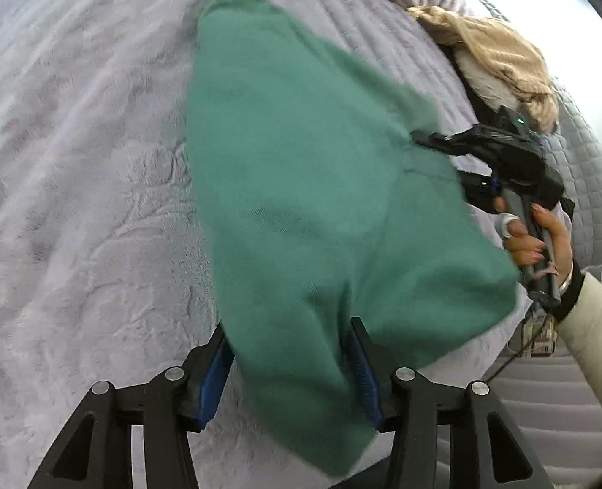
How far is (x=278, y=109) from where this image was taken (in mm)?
126

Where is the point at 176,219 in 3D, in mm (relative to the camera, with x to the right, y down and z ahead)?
(-68, -14, 131)

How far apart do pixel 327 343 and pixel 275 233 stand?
0.168 feet

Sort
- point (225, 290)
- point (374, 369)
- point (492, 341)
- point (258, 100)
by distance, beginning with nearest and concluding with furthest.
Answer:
point (374, 369) < point (225, 290) < point (258, 100) < point (492, 341)

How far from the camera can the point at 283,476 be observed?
118mm

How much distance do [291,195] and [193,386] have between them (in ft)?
0.28

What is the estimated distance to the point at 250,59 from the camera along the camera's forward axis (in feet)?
0.41

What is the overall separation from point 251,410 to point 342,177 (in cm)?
13.9

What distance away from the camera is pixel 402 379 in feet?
0.23

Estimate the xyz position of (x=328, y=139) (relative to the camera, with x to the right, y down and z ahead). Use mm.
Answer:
(16, -61, 142)

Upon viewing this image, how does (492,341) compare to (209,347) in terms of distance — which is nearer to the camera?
(209,347)

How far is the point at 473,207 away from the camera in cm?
32.6

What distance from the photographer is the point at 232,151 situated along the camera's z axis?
0.11m

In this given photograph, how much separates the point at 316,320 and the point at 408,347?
0.08 metres

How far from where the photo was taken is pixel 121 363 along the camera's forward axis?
0.10m

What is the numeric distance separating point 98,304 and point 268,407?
0.10m

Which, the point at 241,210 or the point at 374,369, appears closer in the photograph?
the point at 374,369

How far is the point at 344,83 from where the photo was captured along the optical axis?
0.17 metres

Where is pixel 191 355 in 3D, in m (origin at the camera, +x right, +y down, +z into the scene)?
(-0.039, 0.040, 0.082)

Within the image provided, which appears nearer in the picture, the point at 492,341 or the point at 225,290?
the point at 225,290

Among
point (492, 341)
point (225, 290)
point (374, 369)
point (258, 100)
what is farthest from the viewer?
point (492, 341)

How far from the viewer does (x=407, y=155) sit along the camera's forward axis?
203mm

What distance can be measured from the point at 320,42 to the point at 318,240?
171 mm
